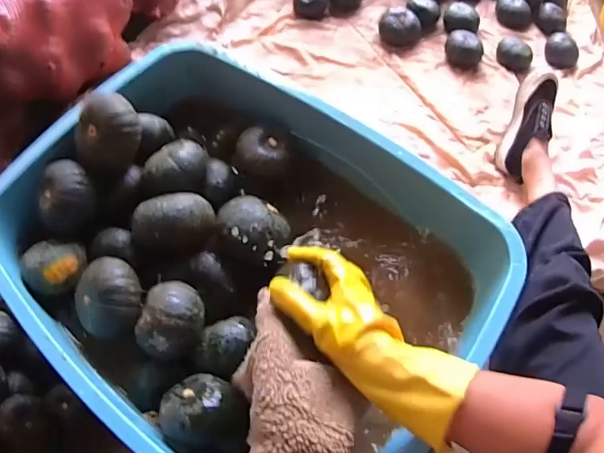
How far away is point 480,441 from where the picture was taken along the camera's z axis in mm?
350

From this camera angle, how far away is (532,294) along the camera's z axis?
653 millimetres

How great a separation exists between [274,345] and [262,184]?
0.313 m

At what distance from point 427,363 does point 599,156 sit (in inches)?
32.20

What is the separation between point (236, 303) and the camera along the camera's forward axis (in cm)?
59.9

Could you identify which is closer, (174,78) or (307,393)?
(307,393)

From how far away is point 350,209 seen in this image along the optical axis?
0.676 metres

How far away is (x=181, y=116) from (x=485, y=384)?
1.898 feet

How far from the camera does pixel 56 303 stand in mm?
562

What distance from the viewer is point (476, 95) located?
3.385ft

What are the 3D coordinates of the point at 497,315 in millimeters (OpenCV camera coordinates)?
(218, 105, 521)

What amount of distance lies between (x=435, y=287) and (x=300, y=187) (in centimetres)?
22.9

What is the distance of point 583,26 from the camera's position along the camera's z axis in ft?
3.655

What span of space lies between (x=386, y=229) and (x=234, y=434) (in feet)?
1.089

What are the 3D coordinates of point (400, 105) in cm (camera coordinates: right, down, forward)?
(21.2, -25.0, 101.7)

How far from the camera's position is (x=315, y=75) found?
104.6cm

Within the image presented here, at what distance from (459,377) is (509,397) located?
1.87 inches

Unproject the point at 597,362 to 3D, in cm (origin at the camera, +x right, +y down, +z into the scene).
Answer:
(37.2, 18.4, 53.3)

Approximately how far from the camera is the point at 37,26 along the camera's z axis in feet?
2.642
